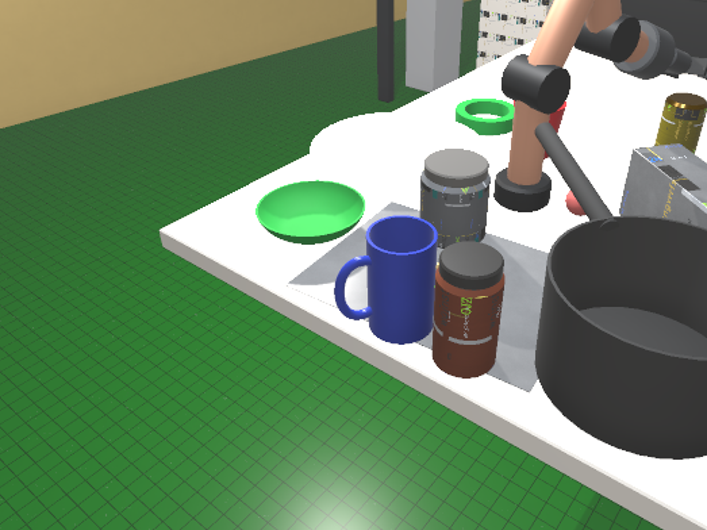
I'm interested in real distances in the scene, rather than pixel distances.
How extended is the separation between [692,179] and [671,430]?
0.34 m

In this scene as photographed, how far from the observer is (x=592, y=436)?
0.54 metres

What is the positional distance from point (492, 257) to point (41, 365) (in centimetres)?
152.6

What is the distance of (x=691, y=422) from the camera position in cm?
49.2

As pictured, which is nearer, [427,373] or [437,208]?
[427,373]

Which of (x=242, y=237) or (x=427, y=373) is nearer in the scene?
(x=427, y=373)

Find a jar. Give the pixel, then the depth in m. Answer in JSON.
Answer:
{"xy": [468, 308], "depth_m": 0.547}

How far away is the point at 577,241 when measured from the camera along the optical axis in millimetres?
609

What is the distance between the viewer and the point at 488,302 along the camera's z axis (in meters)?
0.55

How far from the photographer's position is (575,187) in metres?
0.65

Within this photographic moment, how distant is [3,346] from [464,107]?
1425 millimetres

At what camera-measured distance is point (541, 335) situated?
57.9 cm

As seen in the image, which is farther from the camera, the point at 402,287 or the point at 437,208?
the point at 437,208

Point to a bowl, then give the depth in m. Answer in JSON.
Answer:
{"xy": [311, 211], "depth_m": 0.851}

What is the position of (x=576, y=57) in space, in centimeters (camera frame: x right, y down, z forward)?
(48.9, -45.4, 135.3)

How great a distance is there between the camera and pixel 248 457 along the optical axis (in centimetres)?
146.9

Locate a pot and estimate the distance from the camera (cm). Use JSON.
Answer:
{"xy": [657, 308], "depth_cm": 65.7}

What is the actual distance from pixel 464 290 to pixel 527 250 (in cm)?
25.8

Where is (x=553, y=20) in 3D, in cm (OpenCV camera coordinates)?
(23.7, -28.9, 73.1)

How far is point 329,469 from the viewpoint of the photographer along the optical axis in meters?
1.43
